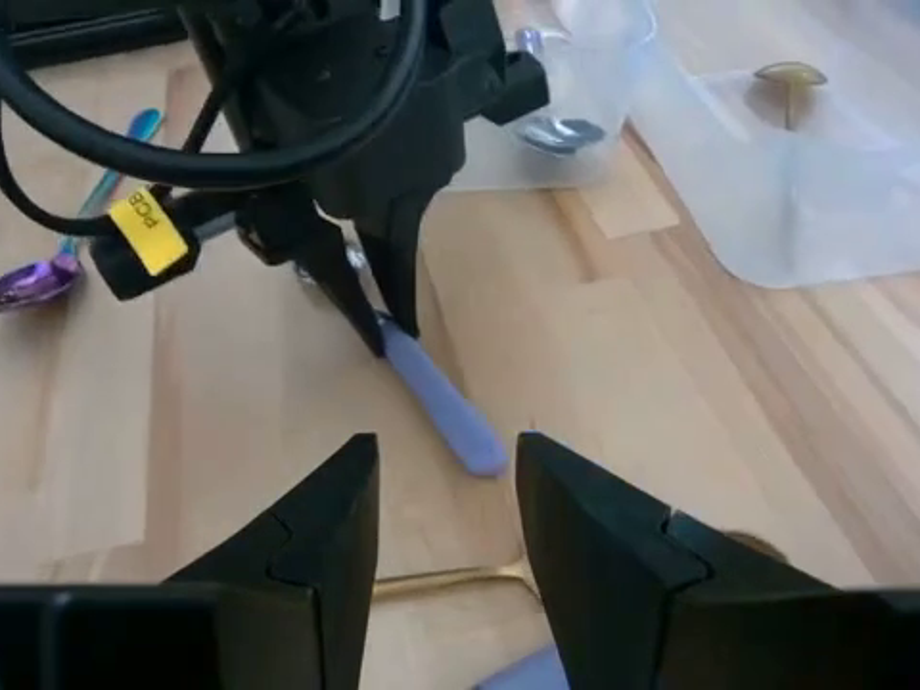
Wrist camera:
how much distance between gripper fingers and the iridescent spoon seen at column 43, row 280
Answer in a sentence.
Answer:
I'd put it at 29 centimetres.
Ignoring left-right and up-down, how far ahead of the fingers along the gripper's axis is the lilac handle seen at column 460, row 420? Tell me briefly.
Answer:
Roughly 13 centimetres.
Say whether the arm needs to shift left or right to align with the lilac handle seen at column 460, row 420. Tell me briefly.
Answer:
Looks like right.
